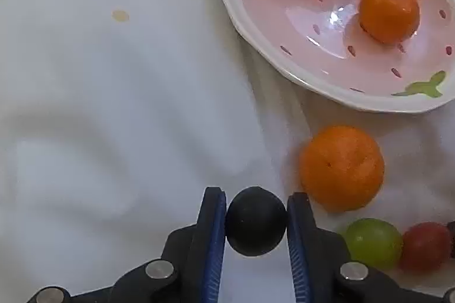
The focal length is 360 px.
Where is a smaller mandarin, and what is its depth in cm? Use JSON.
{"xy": [342, 167], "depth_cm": 16.8}
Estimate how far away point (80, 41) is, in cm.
18.2
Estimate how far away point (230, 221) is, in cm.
11.3
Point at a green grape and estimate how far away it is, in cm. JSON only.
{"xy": [373, 243], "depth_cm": 16.4}
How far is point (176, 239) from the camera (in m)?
0.093
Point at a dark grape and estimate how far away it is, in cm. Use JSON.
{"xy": [256, 221], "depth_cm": 11.1}
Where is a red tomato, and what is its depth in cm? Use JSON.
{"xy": [427, 246], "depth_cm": 16.3}
